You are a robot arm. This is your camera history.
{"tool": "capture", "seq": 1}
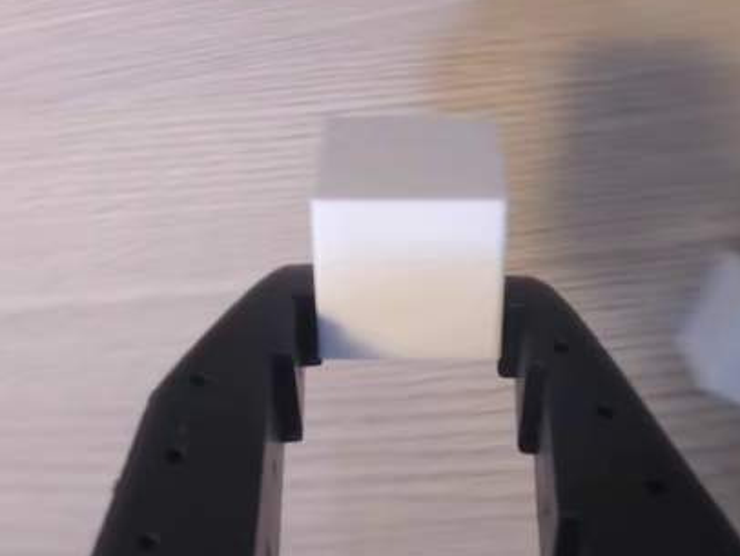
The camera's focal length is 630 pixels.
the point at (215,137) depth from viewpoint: 19.2 centimeters
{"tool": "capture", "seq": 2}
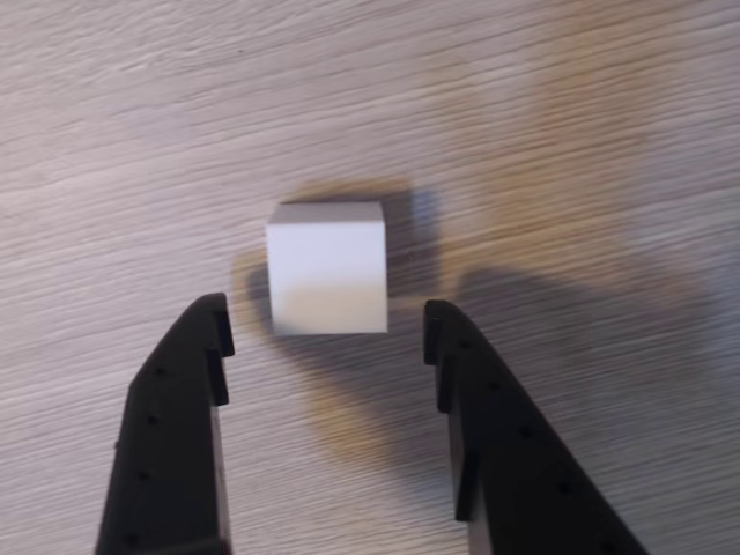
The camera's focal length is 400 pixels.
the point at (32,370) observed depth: 13.2 centimeters
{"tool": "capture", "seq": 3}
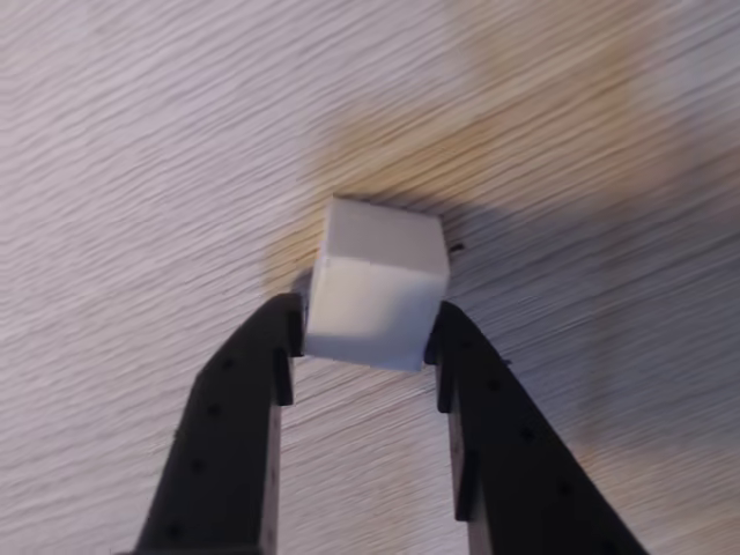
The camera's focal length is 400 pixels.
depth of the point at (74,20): 9.6 centimeters
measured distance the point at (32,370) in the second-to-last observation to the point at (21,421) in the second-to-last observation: 2.0 centimeters
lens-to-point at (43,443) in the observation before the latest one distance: 13.6 centimeters
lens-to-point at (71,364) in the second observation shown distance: 13.2 centimeters
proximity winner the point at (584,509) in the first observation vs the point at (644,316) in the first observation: the point at (584,509) in the first observation
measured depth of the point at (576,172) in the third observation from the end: 18.3 centimeters
